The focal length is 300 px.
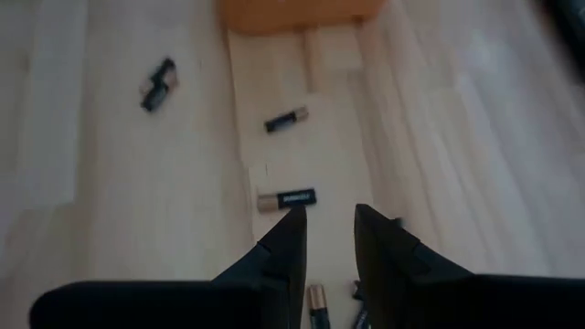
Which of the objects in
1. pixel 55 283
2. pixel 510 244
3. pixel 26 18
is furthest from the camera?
pixel 26 18

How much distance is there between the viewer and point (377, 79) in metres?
0.306

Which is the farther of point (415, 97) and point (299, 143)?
point (415, 97)

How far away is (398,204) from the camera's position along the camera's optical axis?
0.264 m

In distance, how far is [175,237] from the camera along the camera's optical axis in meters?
0.237

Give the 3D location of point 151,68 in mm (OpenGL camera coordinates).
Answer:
(-138, 94, -284)

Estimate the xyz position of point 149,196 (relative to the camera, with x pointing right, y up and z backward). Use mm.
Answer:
(-120, -25, -245)

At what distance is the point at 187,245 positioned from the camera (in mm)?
236

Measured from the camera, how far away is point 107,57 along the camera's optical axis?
28.3cm

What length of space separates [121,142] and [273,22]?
7.13 inches

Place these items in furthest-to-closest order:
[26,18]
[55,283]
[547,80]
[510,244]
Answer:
[547,80] > [26,18] > [510,244] > [55,283]

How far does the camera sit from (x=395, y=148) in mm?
282

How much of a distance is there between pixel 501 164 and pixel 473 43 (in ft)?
0.478

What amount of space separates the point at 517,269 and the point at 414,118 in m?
0.161

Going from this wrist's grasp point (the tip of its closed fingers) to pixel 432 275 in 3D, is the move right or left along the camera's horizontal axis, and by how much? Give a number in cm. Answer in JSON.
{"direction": "right", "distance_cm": 1.7}

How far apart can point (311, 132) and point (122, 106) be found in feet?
0.571

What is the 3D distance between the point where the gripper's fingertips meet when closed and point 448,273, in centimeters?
5.5

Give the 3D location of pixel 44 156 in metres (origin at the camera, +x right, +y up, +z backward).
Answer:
(-0.211, 0.008, -0.247)

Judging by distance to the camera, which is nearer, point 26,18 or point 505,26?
point 26,18

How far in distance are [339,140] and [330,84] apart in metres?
0.061

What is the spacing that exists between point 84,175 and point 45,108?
0.252 feet

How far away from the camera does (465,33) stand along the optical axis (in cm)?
33.9

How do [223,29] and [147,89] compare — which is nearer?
[147,89]

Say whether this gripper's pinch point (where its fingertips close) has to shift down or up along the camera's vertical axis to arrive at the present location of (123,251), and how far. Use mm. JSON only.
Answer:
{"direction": "down", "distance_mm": 48}

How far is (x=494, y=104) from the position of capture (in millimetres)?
310

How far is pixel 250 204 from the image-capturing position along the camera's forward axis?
25.1 cm

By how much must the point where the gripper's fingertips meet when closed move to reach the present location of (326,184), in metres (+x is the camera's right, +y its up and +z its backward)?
(0.018, 0.003, -0.155)
